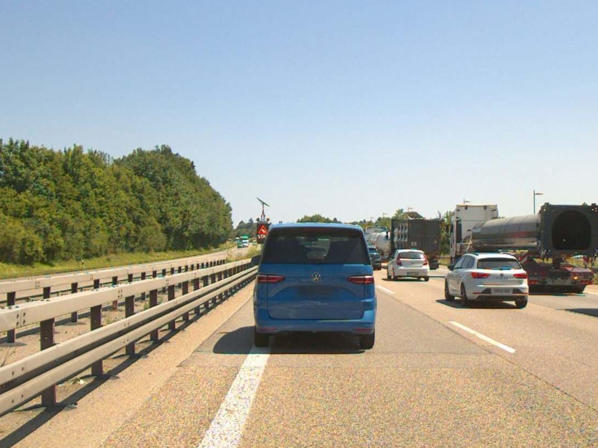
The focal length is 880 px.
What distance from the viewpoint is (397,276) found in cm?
4259

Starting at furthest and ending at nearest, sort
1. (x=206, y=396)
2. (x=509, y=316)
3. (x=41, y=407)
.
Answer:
(x=509, y=316), (x=206, y=396), (x=41, y=407)

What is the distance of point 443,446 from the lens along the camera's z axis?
6.76 m

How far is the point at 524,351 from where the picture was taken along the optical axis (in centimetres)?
1310

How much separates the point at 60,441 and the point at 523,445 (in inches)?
144

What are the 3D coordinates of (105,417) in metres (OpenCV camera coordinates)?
(-1.74, 1.66, 7.94)

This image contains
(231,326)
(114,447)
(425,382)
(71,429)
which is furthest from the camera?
(231,326)

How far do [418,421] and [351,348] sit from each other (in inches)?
221

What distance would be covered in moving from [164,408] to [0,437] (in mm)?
1714

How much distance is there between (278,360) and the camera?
39.0ft

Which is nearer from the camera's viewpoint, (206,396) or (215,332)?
(206,396)

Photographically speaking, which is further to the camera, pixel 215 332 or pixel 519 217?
pixel 519 217

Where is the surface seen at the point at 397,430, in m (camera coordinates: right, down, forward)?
(0.84, 1.67, 7.41)

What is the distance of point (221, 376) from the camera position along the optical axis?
1046 cm

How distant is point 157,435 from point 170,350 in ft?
19.9

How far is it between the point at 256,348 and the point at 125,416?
538 centimetres

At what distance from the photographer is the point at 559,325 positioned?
17.7m

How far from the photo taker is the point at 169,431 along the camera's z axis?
7.33 m

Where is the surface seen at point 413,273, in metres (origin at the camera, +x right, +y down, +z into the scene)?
(5.49, 2.28, 42.04)

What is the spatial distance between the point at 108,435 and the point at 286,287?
5.83 meters

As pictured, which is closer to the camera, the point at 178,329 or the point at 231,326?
the point at 178,329

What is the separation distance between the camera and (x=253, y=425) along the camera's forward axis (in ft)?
25.0

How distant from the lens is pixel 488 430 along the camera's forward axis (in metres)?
7.46
